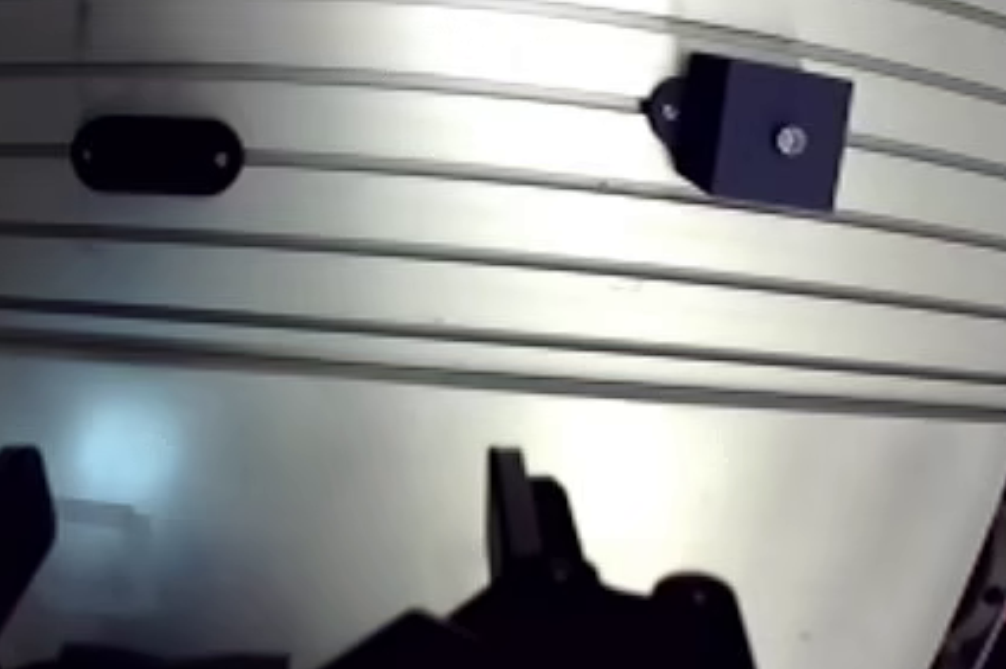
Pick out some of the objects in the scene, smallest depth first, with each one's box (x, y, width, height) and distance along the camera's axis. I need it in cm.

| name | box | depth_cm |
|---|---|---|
| black box | [664, 55, 188, 156] | 44.1 |
| black oval plate | [71, 116, 173, 81] | 49.1 |

